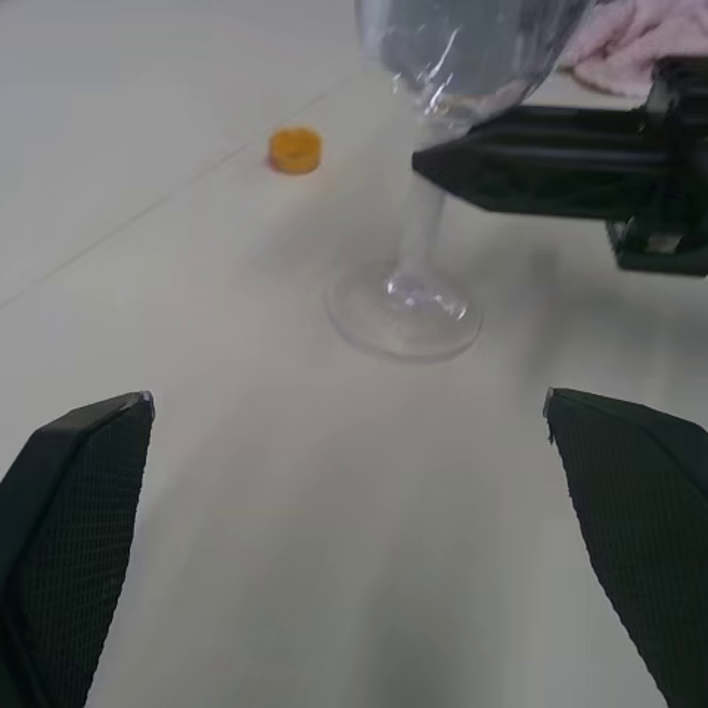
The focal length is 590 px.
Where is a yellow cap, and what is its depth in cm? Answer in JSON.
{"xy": [295, 146], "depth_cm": 33.6}
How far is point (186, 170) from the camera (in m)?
0.33
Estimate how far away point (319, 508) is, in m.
0.19
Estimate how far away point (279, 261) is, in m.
0.28
